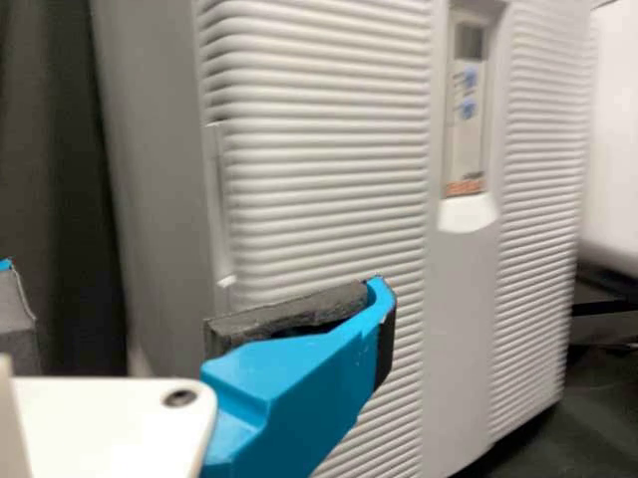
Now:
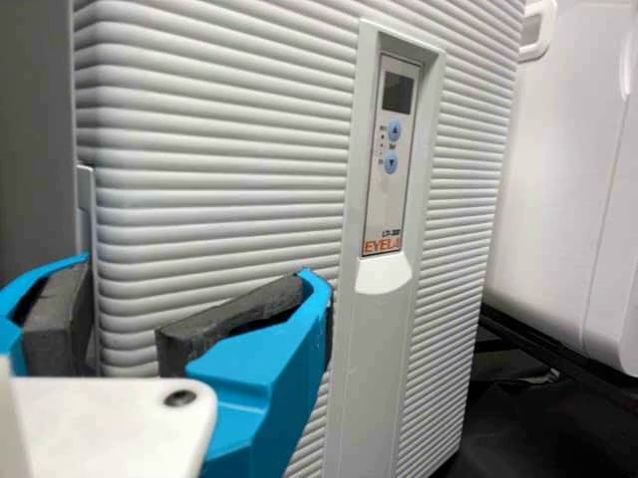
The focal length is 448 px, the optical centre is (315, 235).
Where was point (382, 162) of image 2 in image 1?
[457, 110]
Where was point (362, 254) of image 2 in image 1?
[445, 195]
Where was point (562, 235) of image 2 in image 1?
out of view
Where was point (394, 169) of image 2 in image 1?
[470, 115]
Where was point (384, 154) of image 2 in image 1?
[459, 102]
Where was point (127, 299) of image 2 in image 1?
[251, 226]
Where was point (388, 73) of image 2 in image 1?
[459, 25]
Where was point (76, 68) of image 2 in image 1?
[202, 45]
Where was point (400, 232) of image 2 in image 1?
[482, 174]
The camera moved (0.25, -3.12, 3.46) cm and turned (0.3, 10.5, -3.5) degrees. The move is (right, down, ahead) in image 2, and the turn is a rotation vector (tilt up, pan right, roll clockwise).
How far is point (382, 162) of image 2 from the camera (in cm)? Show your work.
In image 1: (457, 110)
Lens distortion: small
Corrected for the turn = (457, 110) rotated by (-0.3, -10.5, 3.5) degrees = (377, 124)
Disparity in y = 124 − 162 = -38 px
Pixels from centre = 124 − 235 = -111 px
Depth = (focal length × move down − pixels from centre × move ahead) / disparity = (448 × (-3.12) − (-111) × 3.46) / (-38) = (-1397.76 − (-384.06)) / (-38) = -1013.7 / (-38) = 26.7 cm
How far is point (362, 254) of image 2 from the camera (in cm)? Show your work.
In image 1: (445, 195)
Lens distortion: small
Corrected for the turn = (445, 195) rotated by (-0.3, -10.5, 3.5) degrees = (362, 204)
Disparity in y = 204 − 254 = -50 px
Pixels from centre = 204 − 235 = -31 px
Depth = (focal length × move down − pixels from centre × move ahead) / disparity = (448 × (-3.12) − (-31) × 3.46) / (-50) = (-1397.76 − (-107.26)) / (-50) = -1290.5 / (-50) = 25.8 cm
